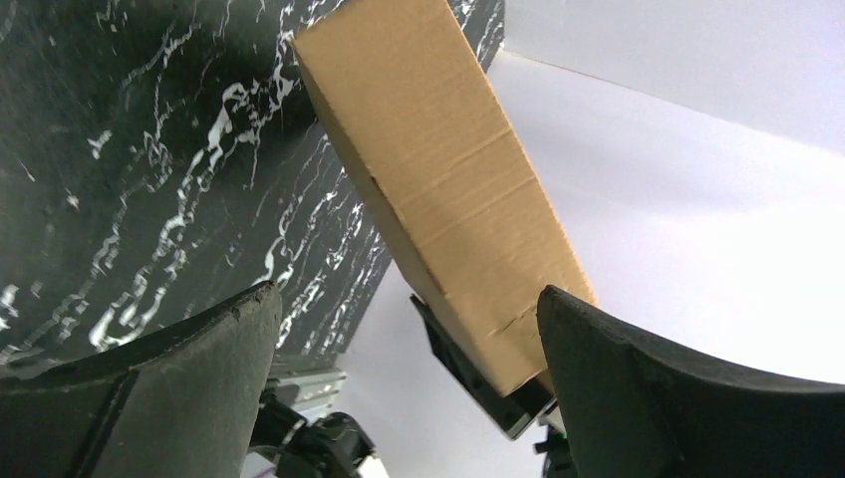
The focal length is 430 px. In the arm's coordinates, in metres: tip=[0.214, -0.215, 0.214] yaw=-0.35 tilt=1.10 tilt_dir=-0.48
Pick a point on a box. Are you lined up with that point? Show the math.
Box: pixel (415, 121)
Going straight down, the gripper lands at: (28, 116)
Error right in the picture ≈ 0.062 m
Error up in the picture ≈ 0.016 m
Picture right, in the arm's axes = (cos(yaw), sin(yaw)) = (cos(-0.35), sin(-0.35)) = (0.939, -0.343)
Picture up, in the arm's axes = (-sin(yaw), cos(yaw)) = (0.343, 0.939)
Move = error right × picture right + error up × picture up = 0.062 × (0.939, -0.343) + 0.016 × (0.343, 0.939) = (0.064, -0.006) m
New position = tip + move = (0.214, -0.215) + (0.064, -0.006) = (0.278, -0.221) m
Length of the move = √(0.064² + (-0.006)²) = 0.064 m
Lined up (within 0.02 m)? 0.064 ≥ 0.02, so no
